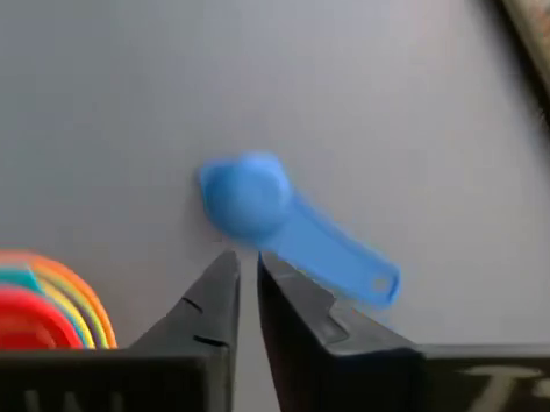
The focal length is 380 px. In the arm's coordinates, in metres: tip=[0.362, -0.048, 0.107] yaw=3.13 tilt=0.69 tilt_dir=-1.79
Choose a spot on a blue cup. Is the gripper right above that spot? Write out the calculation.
Blue cup: pixel (250, 199)
Spot straight below the gripper: (206, 303)
Error right in the picture: about 0.022 m
Error up in the picture: about 0.056 m
Picture right, in the arm's axes = (cos(yaw), sin(yaw)) = (cos(3.13), sin(3.13)) = (-1.000, 0.012)
Picture up, in the arm's axes = (-sin(yaw), cos(yaw)) = (-0.012, -1.000)
Move = error right * picture right + error up * picture up = 0.022 * (-1.000, 0.012) + 0.056 * (-0.012, -1.000) = (-0.023, -0.056) m
New position = tip + move = (0.362, -0.048) + (-0.023, -0.056) = (0.339, -0.104) m
Length of the move = sqrt((-0.023)^2 + (-0.056)^2) = 0.061 m
Lined up (within 0.02 m)? 0.061 >= 0.02, so no
